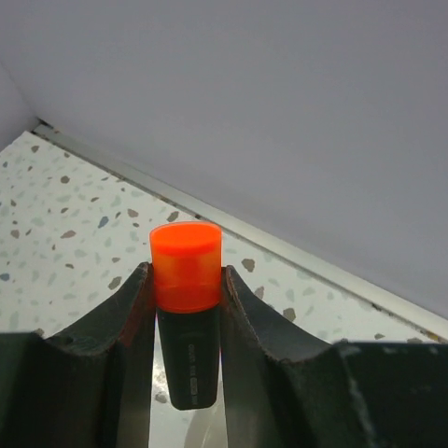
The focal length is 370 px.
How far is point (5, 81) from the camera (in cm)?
65.7
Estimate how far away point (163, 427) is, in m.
0.362
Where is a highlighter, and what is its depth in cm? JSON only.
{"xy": [185, 247], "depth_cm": 12.3}
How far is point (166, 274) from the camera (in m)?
0.127
